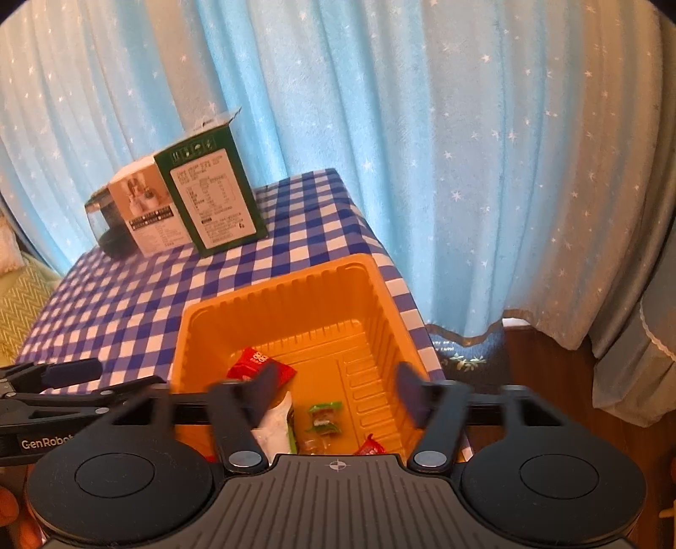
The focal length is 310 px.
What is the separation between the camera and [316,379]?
0.307m

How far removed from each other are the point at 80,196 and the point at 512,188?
4.620 feet

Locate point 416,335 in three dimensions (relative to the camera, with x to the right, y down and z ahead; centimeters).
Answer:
(8.2, 4.4, 31.6)

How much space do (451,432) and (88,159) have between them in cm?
119.4

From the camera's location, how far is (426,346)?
0.300m

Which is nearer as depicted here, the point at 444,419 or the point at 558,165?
the point at 444,419

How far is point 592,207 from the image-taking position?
0.679 meters

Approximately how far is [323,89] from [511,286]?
86.5 centimetres

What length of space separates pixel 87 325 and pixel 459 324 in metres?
1.076

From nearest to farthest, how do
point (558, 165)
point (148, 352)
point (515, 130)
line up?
1. point (148, 352)
2. point (515, 130)
3. point (558, 165)

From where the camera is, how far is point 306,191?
62.8 cm

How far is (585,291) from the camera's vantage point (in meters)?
0.823

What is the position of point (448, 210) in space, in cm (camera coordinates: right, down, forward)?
(29.3, -21.5, 77.8)

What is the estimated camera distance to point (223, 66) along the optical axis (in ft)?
1.874

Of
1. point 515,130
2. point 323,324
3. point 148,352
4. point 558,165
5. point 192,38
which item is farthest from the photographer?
point 558,165

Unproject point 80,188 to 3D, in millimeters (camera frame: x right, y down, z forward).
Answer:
(-926, -377, 820)

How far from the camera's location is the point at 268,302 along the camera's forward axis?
0.331 m

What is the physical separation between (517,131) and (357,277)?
61.4 cm

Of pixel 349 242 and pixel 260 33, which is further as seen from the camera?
pixel 260 33

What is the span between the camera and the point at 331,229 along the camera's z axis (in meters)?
0.491

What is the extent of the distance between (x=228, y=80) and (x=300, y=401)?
72.1cm

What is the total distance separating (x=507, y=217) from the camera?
76.0 cm

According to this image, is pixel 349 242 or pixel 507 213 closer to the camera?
pixel 349 242
